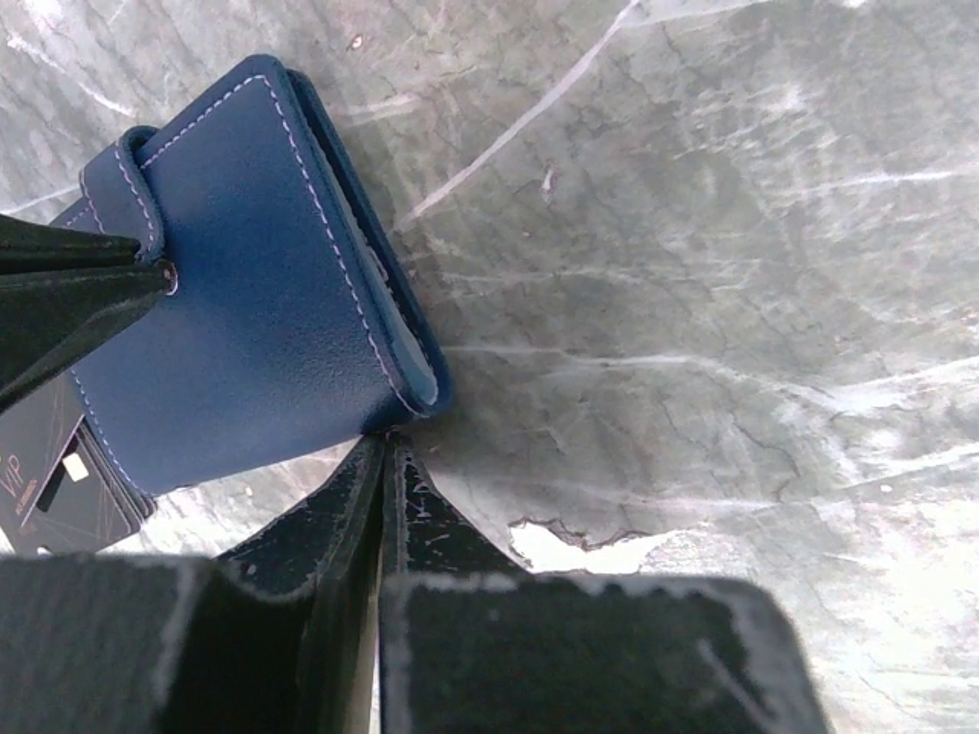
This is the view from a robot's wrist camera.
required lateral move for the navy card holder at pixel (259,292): left
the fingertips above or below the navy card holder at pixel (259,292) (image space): below
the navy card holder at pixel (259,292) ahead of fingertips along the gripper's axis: 0.7 in
